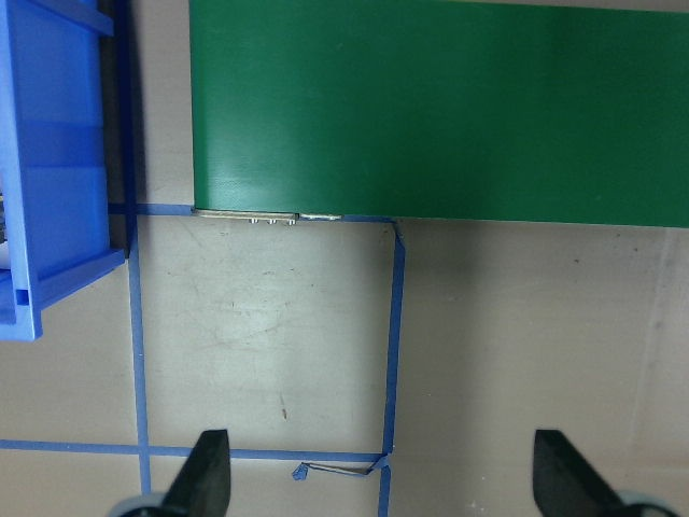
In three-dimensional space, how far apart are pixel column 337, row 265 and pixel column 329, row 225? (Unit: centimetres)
3.7 centimetres
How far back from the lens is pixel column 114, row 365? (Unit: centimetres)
47.6 centimetres
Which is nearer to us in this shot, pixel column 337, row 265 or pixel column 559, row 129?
pixel column 559, row 129
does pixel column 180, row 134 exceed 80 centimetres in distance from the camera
no
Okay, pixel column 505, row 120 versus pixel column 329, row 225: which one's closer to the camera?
pixel column 505, row 120
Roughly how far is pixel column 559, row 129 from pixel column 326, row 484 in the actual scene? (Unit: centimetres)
39.0 centimetres
